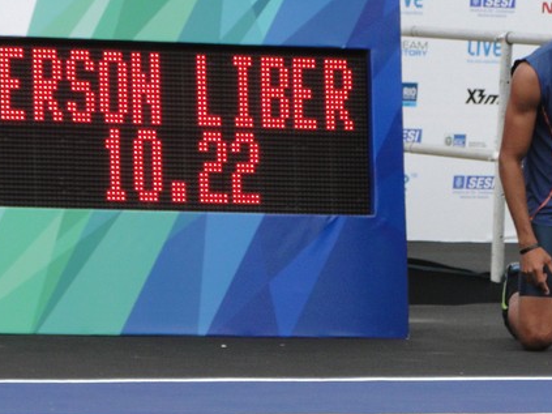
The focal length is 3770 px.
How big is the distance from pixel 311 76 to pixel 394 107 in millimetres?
432

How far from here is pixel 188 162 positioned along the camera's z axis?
56.3ft

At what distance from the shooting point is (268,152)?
17256 millimetres

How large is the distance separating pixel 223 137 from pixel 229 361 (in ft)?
4.64

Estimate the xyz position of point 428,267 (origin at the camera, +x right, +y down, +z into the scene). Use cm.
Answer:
(103, 40, 2529)

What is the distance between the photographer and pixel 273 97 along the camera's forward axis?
1727cm

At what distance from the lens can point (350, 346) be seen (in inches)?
675

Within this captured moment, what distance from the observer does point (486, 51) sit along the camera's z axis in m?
30.5

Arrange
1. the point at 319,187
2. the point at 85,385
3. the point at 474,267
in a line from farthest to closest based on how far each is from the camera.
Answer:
the point at 474,267 > the point at 319,187 > the point at 85,385

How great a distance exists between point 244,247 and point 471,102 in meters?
13.2

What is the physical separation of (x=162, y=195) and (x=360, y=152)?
966mm

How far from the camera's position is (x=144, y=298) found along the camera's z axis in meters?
17.3

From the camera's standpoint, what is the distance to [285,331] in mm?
17387

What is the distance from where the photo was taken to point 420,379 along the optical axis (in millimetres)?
15454

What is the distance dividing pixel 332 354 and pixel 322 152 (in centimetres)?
113

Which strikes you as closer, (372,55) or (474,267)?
(372,55)

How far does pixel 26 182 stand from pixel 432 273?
769 centimetres

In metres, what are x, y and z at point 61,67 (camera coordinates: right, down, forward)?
(-0.97, -0.63, 17.00)

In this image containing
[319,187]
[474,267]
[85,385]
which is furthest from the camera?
[474,267]

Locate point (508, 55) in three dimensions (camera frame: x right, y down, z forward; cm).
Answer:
(145, -94, 2347)

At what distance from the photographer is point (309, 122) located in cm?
1731

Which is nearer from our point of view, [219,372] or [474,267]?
[219,372]
